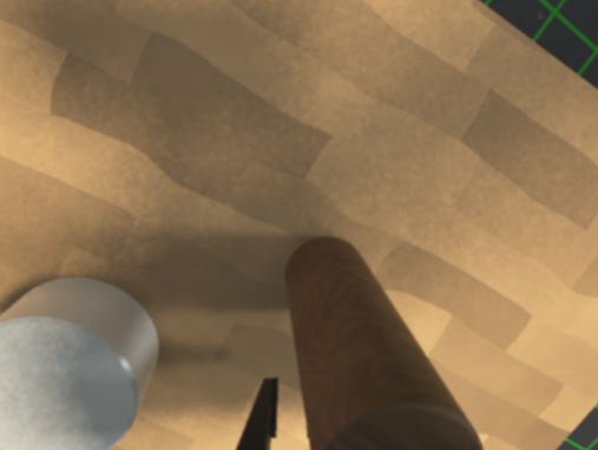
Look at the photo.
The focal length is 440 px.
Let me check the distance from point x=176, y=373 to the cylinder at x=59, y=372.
Point x=176, y=373 and the cylinder at x=59, y=372 sit about 0.044 m from each other.

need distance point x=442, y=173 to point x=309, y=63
A straight line from point x=442, y=173 to point x=309, y=63 would be 0.054 m long.

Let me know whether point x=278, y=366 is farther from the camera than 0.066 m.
yes

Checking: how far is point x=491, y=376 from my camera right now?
The picture puts point x=491, y=376 at a depth of 0.165 m.

